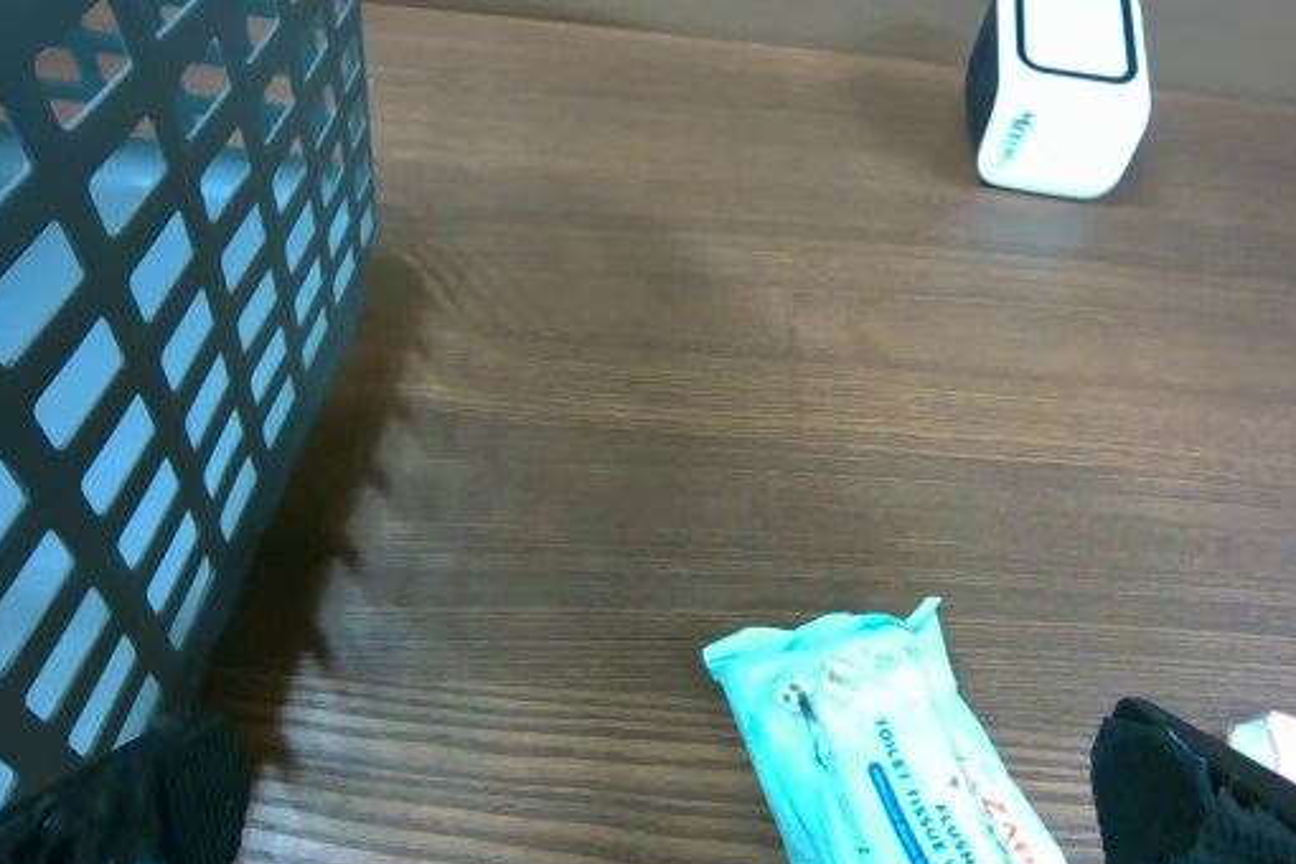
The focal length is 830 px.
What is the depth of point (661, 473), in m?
0.340
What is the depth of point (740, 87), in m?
0.548
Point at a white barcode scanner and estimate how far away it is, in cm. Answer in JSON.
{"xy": [1058, 80], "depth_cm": 46.5}
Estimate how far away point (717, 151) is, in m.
0.497
